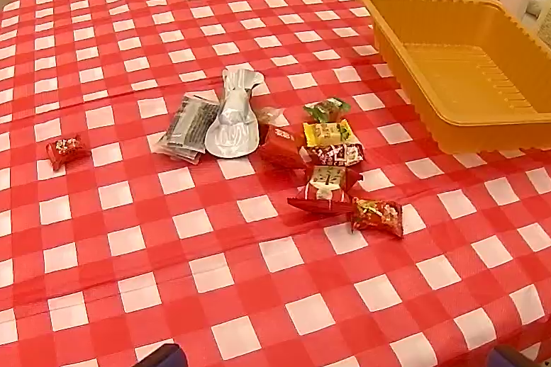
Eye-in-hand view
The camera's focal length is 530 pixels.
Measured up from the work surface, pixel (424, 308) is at 0 centimeters.
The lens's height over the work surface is 32 centimeters.
